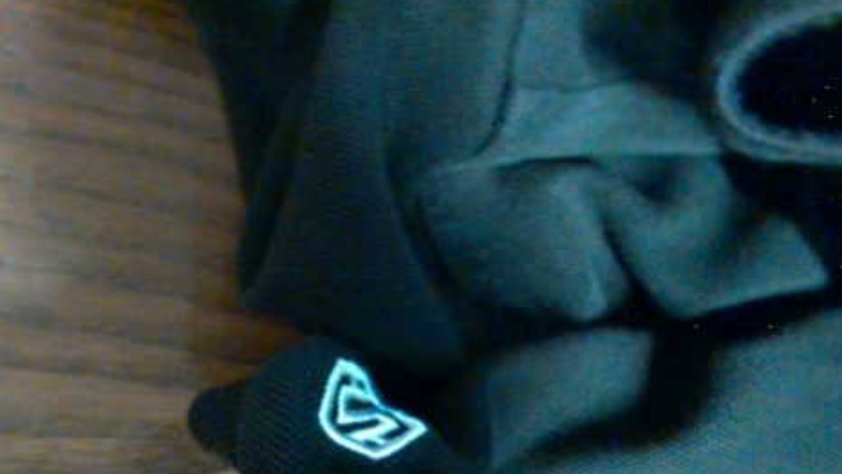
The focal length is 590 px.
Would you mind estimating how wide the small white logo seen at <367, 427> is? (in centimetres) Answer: 1.2cm
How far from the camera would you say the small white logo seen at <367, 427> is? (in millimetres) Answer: 79mm
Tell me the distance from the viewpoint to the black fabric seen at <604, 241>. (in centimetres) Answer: 10.0cm
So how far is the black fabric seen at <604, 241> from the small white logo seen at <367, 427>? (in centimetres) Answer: 5.3cm
